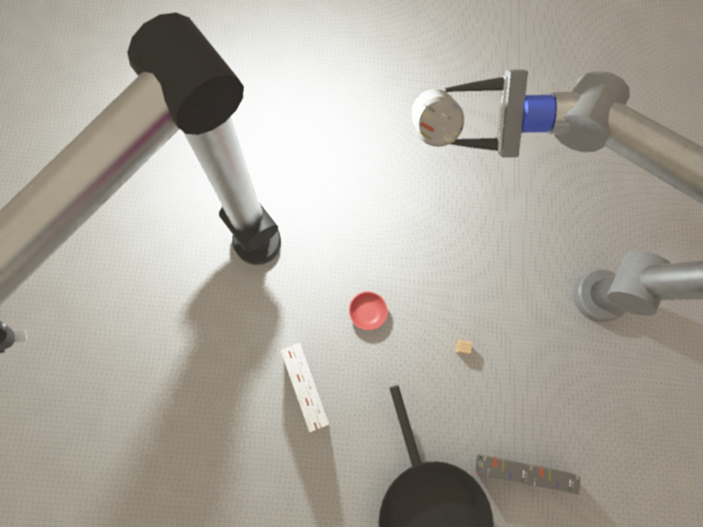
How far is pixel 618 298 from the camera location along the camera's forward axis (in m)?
1.025

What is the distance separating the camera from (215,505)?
1027 millimetres

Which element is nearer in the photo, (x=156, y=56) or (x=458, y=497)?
(x=156, y=56)

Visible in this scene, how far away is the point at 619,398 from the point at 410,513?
1.796 ft

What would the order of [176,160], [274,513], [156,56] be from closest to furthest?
[156,56]
[274,513]
[176,160]

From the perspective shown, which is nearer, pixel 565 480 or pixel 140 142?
pixel 140 142

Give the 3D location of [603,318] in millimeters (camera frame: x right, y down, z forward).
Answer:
(586, 128, 1140)

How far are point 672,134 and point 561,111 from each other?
172 mm

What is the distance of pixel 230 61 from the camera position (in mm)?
1279

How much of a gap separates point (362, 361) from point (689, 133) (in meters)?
1.069

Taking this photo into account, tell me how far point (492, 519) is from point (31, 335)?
106.9 centimetres

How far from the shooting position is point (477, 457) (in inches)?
42.46

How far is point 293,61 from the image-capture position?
1.291m

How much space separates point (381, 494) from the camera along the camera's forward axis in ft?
3.451

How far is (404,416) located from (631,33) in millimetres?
1233

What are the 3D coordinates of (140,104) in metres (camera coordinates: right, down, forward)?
(-0.217, -0.164, 0.503)

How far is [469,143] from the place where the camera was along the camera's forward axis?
90.2 centimetres

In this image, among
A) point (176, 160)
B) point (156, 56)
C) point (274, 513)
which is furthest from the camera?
point (176, 160)

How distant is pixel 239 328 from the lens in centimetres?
111.7

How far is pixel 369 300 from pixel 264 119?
535 mm

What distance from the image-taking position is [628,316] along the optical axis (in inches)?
46.52

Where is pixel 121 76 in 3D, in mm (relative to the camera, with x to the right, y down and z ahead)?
(-586, -476, 1249)
